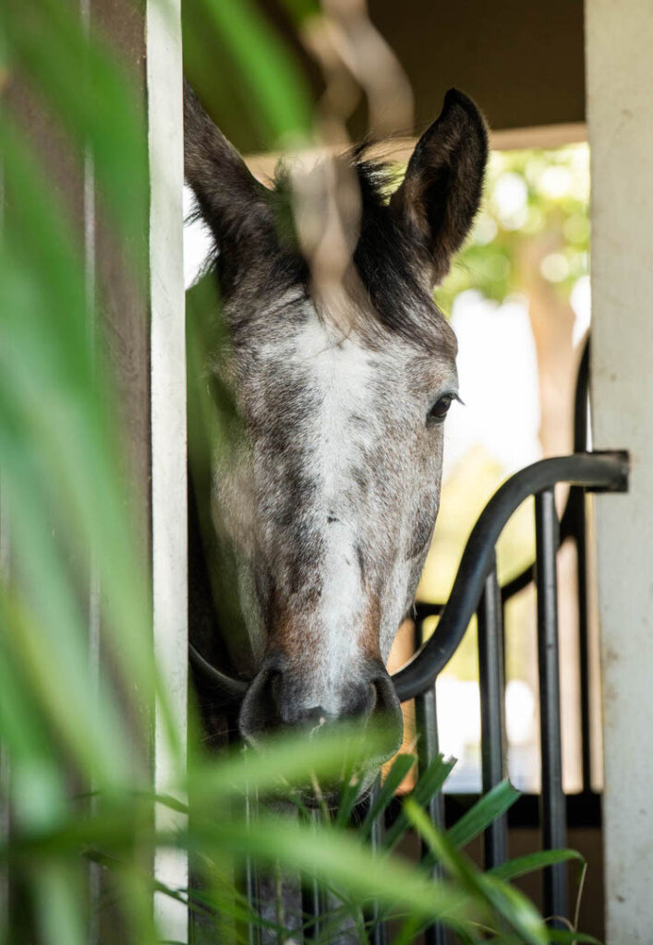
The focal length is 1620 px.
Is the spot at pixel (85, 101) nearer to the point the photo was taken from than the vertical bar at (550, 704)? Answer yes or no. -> Yes
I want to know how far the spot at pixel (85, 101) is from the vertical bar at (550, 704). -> 94 cm
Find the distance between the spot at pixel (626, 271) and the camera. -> 167 cm
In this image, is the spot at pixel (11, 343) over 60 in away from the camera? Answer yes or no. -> No
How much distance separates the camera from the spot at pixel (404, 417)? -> 160 cm
